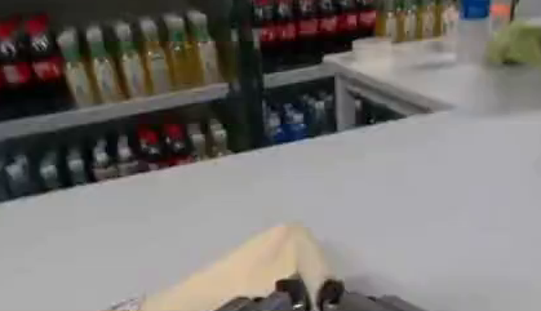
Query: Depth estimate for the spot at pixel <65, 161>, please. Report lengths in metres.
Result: 1.30
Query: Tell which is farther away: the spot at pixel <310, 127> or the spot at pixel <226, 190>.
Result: spot at pixel <310, 127>
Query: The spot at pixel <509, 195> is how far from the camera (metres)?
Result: 0.40
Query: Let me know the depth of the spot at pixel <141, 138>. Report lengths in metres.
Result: 1.34
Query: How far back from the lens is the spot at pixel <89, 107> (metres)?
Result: 1.21
